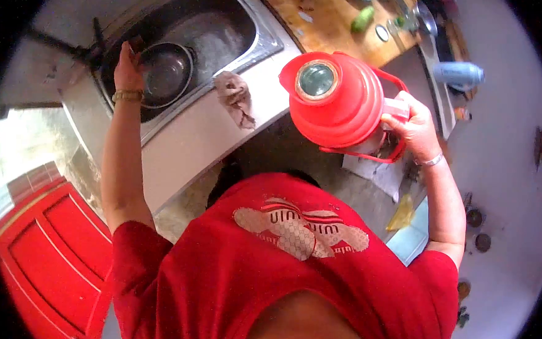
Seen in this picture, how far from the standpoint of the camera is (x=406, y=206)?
1746mm

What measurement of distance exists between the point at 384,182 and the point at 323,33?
1675 millimetres

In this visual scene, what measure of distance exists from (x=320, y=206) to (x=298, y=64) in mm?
202

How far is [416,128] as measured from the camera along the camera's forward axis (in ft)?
0.690

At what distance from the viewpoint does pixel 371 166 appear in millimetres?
1543

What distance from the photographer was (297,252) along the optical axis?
19.9 centimetres

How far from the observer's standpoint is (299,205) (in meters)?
0.280

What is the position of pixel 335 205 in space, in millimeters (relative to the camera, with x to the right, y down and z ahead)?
(103, 56, 285)

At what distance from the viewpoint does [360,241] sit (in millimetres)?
217

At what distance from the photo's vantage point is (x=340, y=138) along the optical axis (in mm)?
240

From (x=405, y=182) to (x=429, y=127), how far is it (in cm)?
197.1

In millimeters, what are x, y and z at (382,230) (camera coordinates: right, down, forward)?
(1300, 701, 1844)

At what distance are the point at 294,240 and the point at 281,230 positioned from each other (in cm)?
2.3

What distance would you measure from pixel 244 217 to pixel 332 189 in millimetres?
1410

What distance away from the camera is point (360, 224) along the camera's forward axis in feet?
0.812

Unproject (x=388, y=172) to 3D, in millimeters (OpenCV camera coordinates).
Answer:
(1200, 19, 1672)

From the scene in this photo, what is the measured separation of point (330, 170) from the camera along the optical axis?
1.453 m
